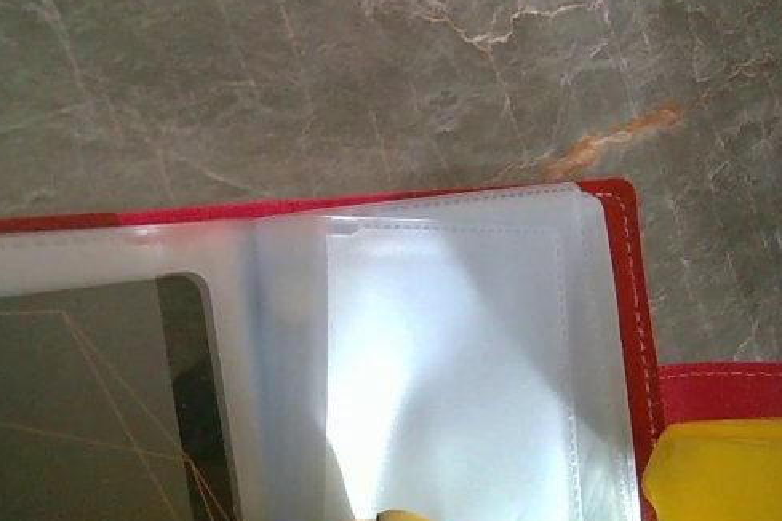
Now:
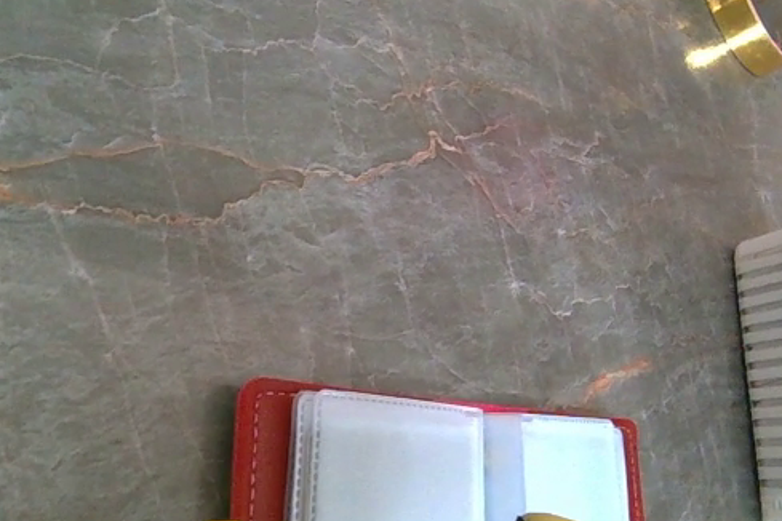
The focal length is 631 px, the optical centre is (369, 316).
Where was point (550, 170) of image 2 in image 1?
out of view
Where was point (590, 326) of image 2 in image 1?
[555, 58]
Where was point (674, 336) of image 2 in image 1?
[732, 62]
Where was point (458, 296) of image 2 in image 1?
[216, 23]
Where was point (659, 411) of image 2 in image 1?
[701, 191]
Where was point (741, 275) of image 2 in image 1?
out of view
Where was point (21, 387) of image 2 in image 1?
out of view
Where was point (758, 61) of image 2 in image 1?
out of view
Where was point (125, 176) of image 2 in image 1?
out of view
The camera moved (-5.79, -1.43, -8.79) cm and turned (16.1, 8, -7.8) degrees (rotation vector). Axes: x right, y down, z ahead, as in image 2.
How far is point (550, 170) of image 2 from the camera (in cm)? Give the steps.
In image 1: out of view, so can't triangulate
Depth ≈ 23.4 cm
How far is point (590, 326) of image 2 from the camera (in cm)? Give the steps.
In image 1: (555, 58)
Lens distortion: small
With the camera's turn undone = (555, 58) rotated by (-16.1, -8, 7.8) degrees = (472, 271)
Shift in x = 472 − 590 = -118 px
Pixels from centre = 472 − 369 = 103 px
Depth = (focal length × move right − pixels from centre × move ahead) ÷ shift = (631 × (-5.79) − 103 × (-8.79)) ÷ (-118) = (-3653.49 − (-905.37)) ÷ (-118) = -2748.12 ÷ (-118) = 23.3 cm
